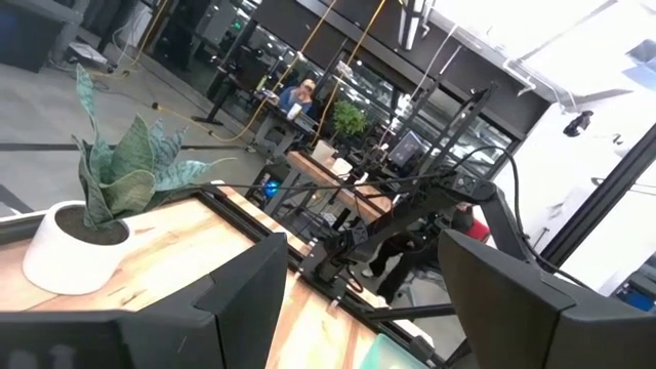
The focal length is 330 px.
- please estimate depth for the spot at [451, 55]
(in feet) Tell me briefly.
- Roughly 14.3ft from the viewpoint.
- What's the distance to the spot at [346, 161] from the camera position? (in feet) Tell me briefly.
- Around 7.8ft.
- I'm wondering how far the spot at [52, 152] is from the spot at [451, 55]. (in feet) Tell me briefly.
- Roughly 14.2ft.
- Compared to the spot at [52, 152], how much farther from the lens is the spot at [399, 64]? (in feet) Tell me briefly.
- Looks like 7.4ft.
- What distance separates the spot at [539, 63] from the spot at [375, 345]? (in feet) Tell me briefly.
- Somewhere around 14.6ft.
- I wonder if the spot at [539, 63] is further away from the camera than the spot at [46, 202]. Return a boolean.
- True
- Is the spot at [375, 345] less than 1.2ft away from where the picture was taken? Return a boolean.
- False
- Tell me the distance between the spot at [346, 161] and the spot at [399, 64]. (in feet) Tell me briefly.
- Approximately 8.2ft.
